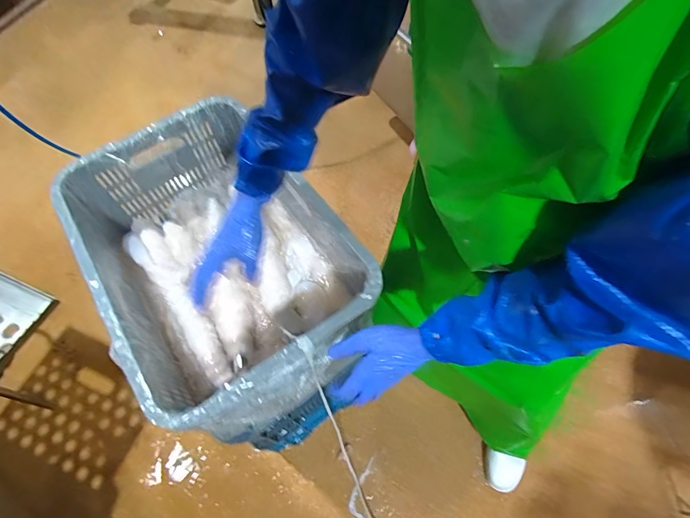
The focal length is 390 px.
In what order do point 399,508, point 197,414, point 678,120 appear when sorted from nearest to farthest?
1. point 678,120
2. point 197,414
3. point 399,508

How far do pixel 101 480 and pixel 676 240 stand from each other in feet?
4.73

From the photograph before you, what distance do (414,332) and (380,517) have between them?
0.83 metres

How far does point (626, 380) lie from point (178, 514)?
1.40 metres

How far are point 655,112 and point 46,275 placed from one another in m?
1.74

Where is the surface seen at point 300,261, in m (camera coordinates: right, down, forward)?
(-0.085, 0.005, 0.758)

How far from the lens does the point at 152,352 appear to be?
0.58 m

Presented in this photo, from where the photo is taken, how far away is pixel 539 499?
106.1cm

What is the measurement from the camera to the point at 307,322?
0.70 meters

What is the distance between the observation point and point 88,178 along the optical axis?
0.72 metres

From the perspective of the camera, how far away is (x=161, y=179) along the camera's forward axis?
0.82m

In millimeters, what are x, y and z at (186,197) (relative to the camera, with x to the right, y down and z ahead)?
(-351, -137, 870)

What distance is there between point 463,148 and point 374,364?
0.939 feet

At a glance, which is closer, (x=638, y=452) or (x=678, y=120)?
(x=678, y=120)

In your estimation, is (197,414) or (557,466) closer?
(197,414)

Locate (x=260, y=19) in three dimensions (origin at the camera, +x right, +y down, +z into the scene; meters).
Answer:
(-0.474, -1.341, 2.204)

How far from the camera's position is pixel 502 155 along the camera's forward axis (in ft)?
1.01

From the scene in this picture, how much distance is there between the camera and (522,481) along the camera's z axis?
107.7cm

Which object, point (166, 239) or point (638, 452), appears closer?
point (166, 239)

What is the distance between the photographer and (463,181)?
0.37 metres

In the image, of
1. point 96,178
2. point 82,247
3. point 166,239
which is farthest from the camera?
point 166,239

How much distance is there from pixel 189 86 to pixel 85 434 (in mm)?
1770

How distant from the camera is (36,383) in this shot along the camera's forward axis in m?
1.29
